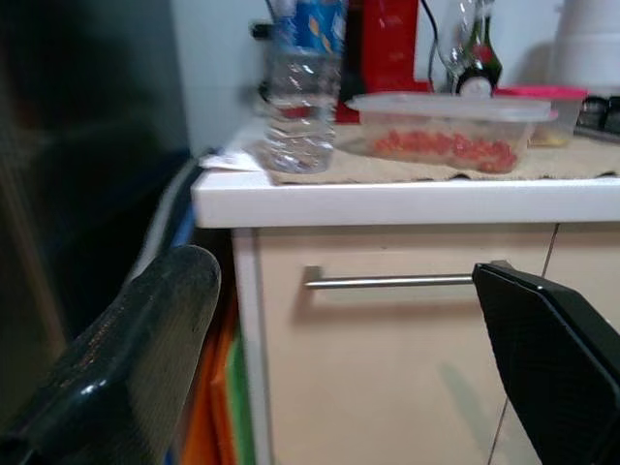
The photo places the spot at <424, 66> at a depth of 76 centimeters.
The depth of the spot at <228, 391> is 39 centimeters.
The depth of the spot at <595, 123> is 58 centimeters.
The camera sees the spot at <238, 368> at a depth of 41 centimeters.
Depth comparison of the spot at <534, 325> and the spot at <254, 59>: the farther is the spot at <254, 59>.
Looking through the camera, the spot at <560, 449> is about 7 centimeters away.
